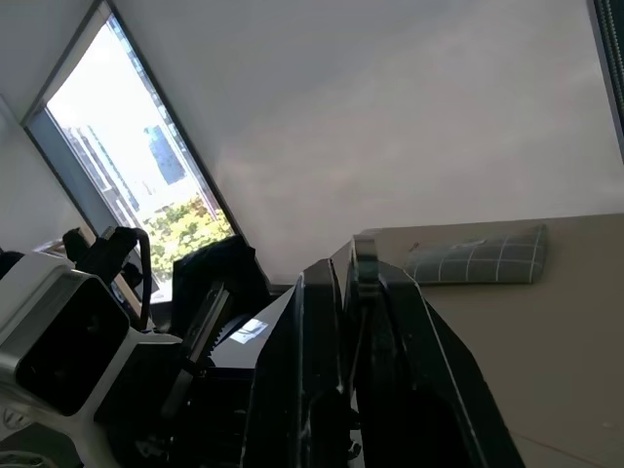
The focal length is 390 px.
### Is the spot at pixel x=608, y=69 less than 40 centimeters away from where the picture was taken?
No.

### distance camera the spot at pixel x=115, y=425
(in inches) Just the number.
5.7

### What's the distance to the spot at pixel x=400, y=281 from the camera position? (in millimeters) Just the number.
76

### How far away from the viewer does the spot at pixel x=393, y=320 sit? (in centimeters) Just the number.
6.8

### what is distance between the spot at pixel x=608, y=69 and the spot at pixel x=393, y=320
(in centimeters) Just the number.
74.0

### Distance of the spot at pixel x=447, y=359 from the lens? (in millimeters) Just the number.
62

